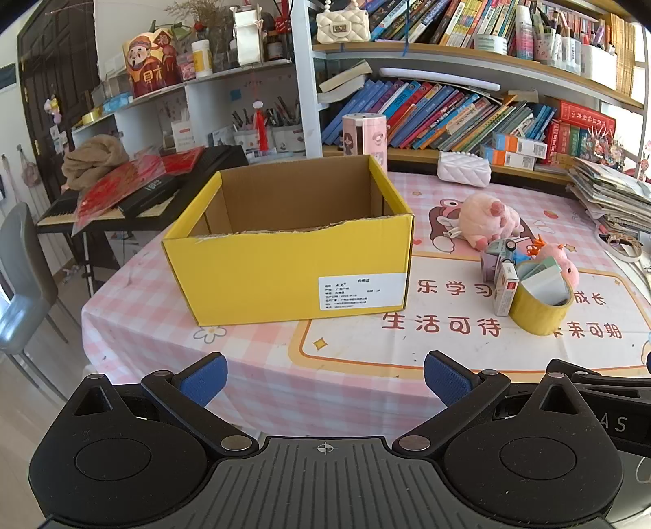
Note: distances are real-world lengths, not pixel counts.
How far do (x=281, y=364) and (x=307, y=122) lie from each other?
615mm

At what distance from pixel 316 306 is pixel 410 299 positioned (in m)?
0.111

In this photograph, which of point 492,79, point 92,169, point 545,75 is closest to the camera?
point 545,75

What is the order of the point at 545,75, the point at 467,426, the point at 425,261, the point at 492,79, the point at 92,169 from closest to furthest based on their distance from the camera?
the point at 467,426, the point at 425,261, the point at 545,75, the point at 492,79, the point at 92,169

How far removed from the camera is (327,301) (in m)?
0.312

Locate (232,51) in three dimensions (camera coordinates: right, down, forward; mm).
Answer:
(-284, -688, 689)

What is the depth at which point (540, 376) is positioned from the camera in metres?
0.236

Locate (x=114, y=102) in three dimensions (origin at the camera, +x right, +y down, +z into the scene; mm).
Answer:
(-831, -697, 815)

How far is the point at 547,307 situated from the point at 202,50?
1.011 metres

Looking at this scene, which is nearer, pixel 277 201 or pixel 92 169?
pixel 277 201

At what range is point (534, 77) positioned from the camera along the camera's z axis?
0.522 metres

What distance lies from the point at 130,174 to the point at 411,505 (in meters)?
1.036

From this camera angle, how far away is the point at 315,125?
681 mm

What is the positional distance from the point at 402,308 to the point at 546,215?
44.4 centimetres

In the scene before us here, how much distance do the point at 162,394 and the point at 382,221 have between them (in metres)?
0.223

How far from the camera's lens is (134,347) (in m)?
0.361

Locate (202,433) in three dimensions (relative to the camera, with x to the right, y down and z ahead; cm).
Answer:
(-3.0, 3.7, 6.2)

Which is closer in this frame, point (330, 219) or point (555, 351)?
point (555, 351)

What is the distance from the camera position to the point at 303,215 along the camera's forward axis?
1.527ft

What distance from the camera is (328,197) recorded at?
1.493ft

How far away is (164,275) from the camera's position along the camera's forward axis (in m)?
0.417

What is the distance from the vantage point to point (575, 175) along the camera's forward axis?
520 mm
